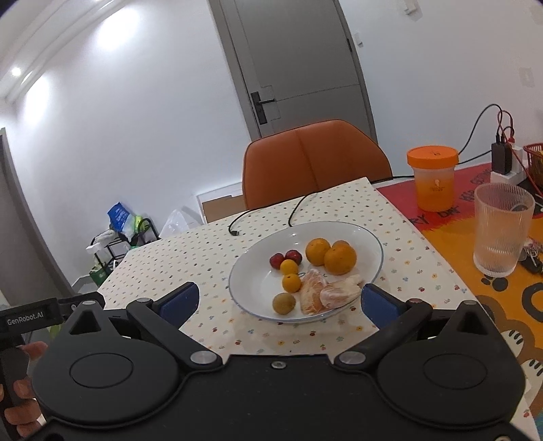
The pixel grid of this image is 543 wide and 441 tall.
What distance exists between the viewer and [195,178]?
1.83 metres

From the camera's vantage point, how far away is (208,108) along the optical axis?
1.62 metres

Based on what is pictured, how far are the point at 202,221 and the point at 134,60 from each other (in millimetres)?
1420

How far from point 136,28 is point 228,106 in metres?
1.07

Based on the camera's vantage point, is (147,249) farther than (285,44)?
No

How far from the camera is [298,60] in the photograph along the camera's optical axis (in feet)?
4.86

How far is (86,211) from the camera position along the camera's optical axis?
1892 millimetres

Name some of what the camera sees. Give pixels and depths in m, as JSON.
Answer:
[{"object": "plate", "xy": [339, 231], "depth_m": 0.384}]

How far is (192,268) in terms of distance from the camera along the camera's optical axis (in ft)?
1.55

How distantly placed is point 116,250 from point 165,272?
202.1cm

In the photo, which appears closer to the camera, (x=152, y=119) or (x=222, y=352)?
(x=222, y=352)

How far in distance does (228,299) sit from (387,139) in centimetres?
158.4

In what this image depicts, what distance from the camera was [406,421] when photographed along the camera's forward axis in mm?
33

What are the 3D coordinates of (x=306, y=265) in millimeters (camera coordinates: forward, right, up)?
(376, 42, -61)

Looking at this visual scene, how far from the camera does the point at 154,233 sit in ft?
6.47

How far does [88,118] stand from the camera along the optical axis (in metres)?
1.54

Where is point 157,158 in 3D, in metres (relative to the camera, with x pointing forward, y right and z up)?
(1.746, -0.933, 0.509)

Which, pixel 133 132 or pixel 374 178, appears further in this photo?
pixel 133 132
